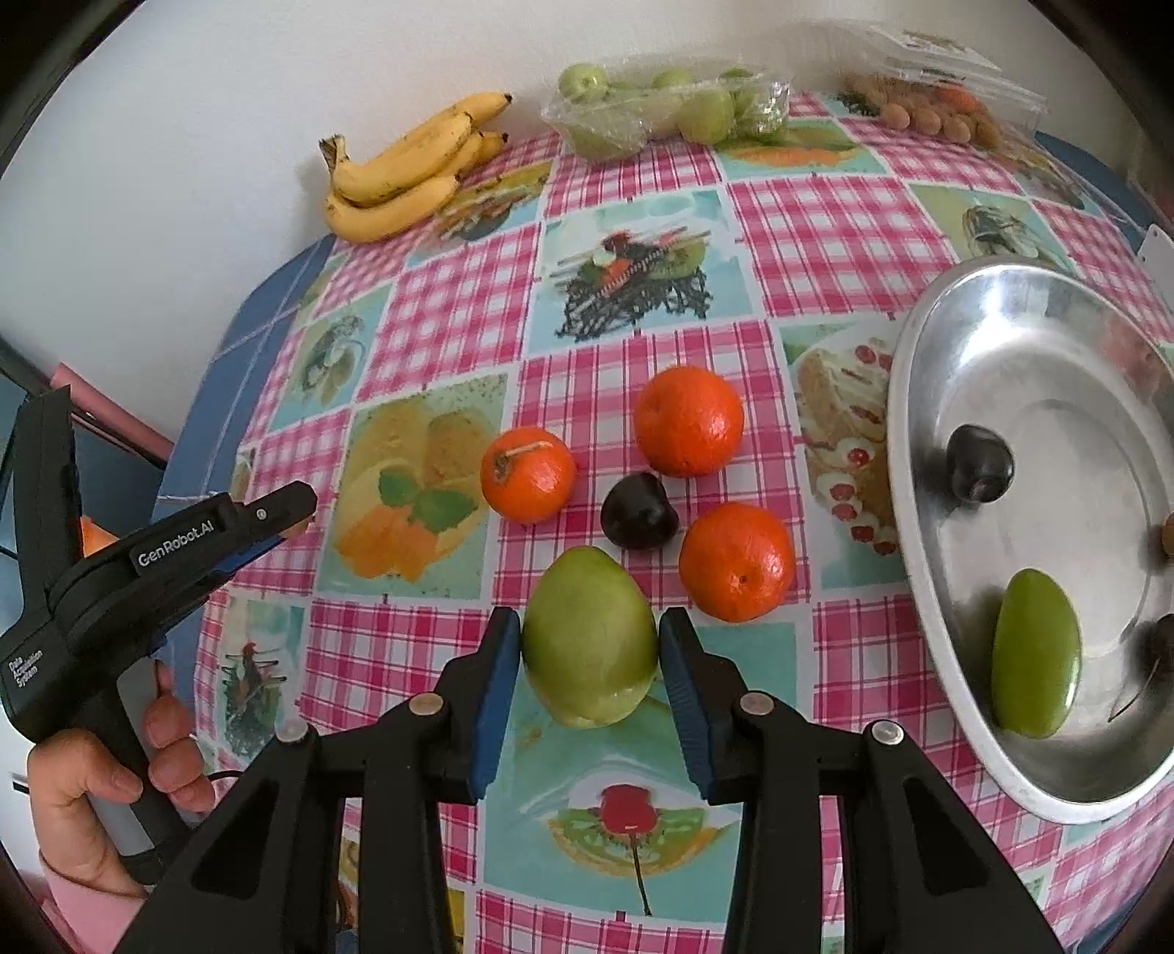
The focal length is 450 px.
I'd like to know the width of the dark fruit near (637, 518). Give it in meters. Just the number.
0.025
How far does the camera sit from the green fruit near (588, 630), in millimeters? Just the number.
111
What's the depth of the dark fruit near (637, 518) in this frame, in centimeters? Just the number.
15.0
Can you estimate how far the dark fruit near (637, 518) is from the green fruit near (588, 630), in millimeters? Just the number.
51
